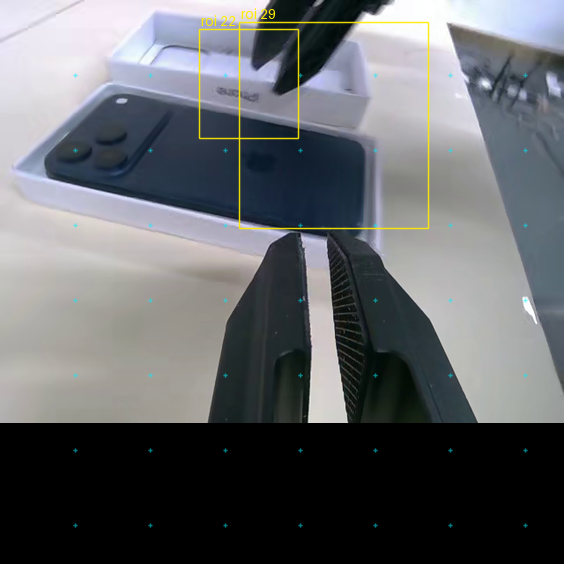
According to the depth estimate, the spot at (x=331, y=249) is 9 centimeters from the camera.
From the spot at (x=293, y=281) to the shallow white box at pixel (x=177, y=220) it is 10 centimeters.
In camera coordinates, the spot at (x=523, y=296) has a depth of 18 centimeters.
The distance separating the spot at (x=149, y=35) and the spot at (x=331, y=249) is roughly 28 centimeters.
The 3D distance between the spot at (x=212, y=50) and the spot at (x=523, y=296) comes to 29 centimeters.
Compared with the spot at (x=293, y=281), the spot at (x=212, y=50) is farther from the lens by 23 centimeters.
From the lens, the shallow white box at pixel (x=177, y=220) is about 16 centimeters away.
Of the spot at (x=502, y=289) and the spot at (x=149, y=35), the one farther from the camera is the spot at (x=149, y=35).
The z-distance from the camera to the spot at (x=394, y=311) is 6 centimeters.
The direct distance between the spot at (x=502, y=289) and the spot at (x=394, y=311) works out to 15 centimeters.
